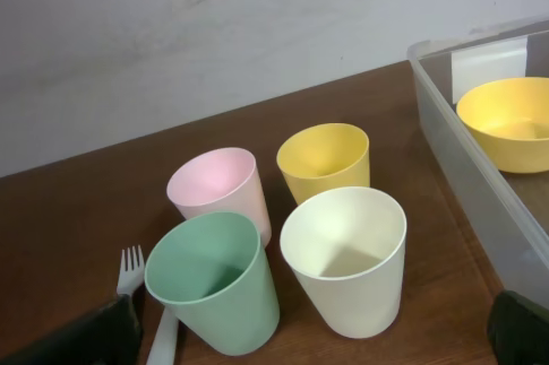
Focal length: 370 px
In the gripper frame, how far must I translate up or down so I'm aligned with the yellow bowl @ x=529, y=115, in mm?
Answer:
35 mm down
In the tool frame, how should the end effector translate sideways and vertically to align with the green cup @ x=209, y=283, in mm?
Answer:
86 mm left, 127 mm down
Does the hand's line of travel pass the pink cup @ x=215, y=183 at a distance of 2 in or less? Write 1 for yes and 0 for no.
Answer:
0
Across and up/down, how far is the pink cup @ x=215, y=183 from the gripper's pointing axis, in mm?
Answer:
96 mm left, 78 mm down
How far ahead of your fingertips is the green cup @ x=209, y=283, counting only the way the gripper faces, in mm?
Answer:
155 mm
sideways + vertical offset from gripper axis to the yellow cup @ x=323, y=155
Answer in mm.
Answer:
4 mm right, 53 mm down
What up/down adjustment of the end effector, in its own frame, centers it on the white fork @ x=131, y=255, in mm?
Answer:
161 mm down
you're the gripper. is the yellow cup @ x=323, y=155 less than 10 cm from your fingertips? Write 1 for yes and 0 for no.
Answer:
0
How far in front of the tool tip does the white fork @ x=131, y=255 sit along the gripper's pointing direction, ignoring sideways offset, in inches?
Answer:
9.2 in
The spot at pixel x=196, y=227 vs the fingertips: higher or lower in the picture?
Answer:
higher
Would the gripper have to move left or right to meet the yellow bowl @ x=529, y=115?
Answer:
right
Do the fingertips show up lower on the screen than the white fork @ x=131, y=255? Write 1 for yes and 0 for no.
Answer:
1
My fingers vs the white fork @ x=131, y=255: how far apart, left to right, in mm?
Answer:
192 mm left
